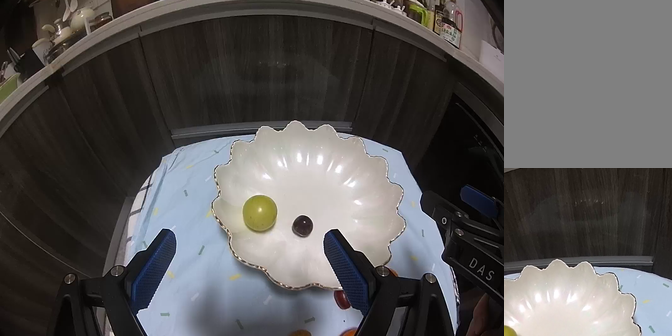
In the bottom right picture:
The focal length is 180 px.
Input: Along the viewing direction, how far away is the white scalloped bowl near (584, 305)?
Output: Depth: 325 millimetres.
Input: quick q: the spot at pixel (512, 278) under 990 millimetres from the cam? Write 1 for yes and 0 for no.
Output: 1
Input: What's the depth of the spot at pixel (510, 267) in this frame?
Output: Its depth is about 602 millimetres.
Input: What's the distance from my viewpoint to the spot at pixel (591, 222)?
Output: Looks like 507 millimetres.
Input: Which is farther out, the spot at pixel (526, 318) or the spot at pixel (607, 223)?
Output: That would be the spot at pixel (607, 223).
Input: camera to the spot at pixel (653, 262) distance pls
Output: About 554 millimetres.
Input: At what distance from the camera does the spot at pixel (654, 303) appear?
Output: 322 millimetres, roughly.
